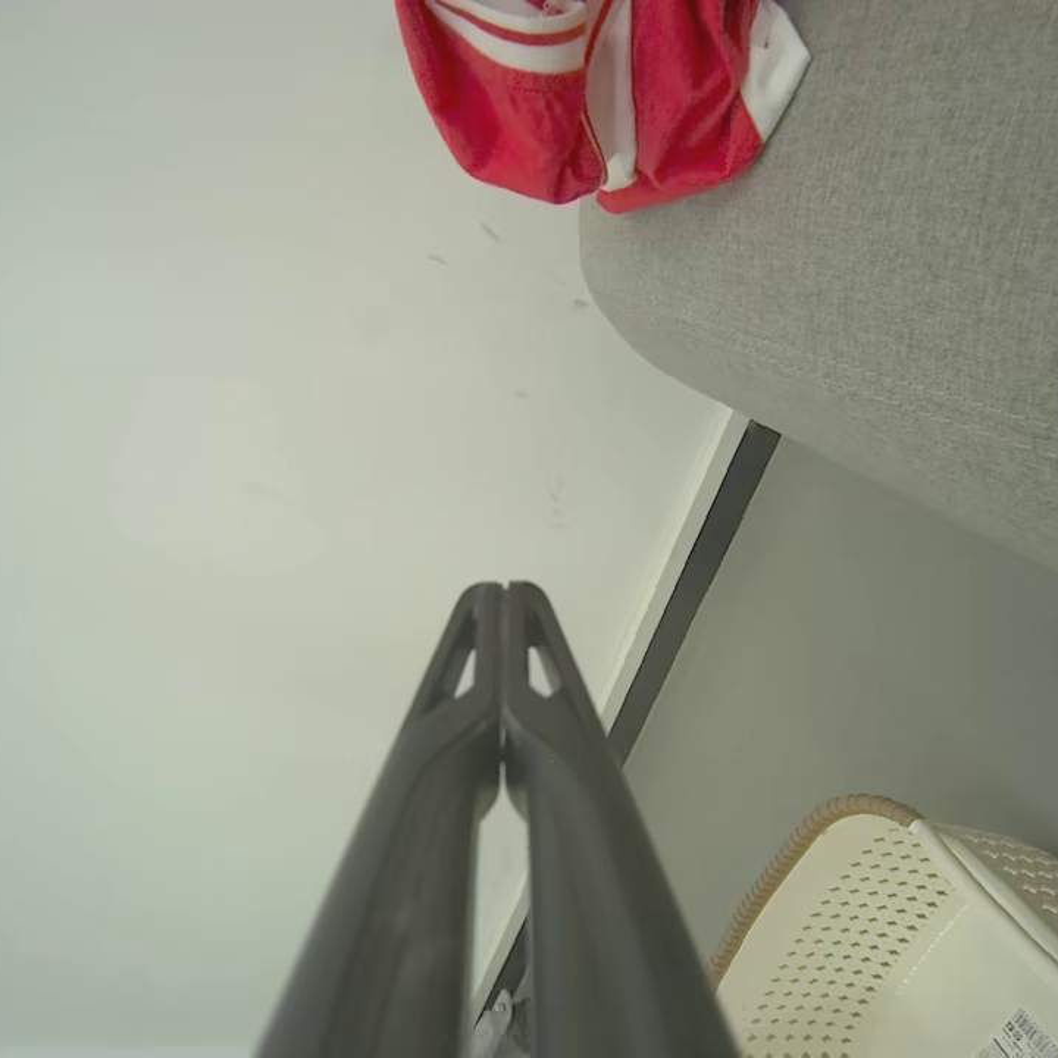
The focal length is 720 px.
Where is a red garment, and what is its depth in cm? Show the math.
Position in the image: (612, 97)
Opposite edges: (428, 106), (785, 106)
Span in pixels = 785 - 428 = 357 px
Physical span ≈ 12.1 cm
Depth = focal length · physical span / span in pixels = 720 · 12.1 / 357 = 24.4 cm
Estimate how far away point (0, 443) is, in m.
0.571
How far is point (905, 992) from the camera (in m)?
0.484
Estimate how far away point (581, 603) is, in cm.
76.0
